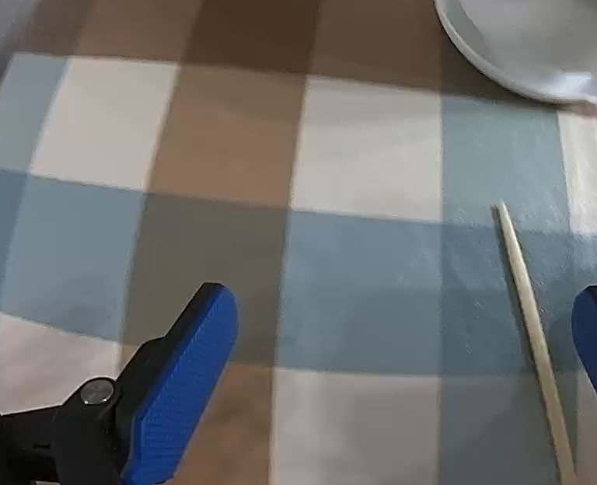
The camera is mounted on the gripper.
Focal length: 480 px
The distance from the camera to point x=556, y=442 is 0.165 meters.
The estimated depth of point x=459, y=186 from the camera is 0.196 meters.
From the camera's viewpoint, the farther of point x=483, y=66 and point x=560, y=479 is point x=483, y=66.
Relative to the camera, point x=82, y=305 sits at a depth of 0.183 meters.
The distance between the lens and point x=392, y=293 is 0.185 meters.
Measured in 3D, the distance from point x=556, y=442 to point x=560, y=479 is 0.018 meters.
